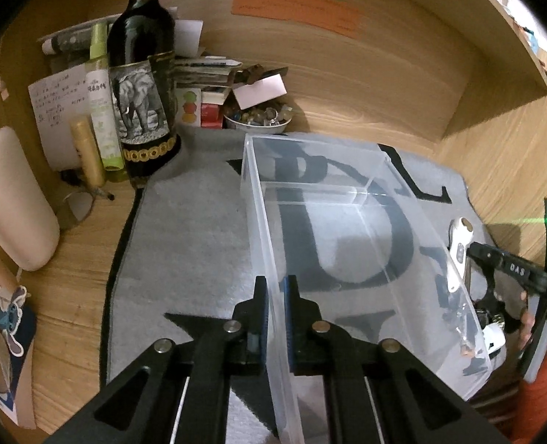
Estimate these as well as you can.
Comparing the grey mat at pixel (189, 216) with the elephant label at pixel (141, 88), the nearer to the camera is the elephant label.
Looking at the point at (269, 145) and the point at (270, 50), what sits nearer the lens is the point at (269, 145).
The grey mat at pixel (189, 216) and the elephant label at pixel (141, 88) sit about 14 centimeters from each other.
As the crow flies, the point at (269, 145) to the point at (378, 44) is 32 centimeters.
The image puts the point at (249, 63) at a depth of 31 centimeters.
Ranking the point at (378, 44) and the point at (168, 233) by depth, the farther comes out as the point at (378, 44).
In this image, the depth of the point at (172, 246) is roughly 20 centimeters.
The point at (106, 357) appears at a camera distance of 12 centimeters.
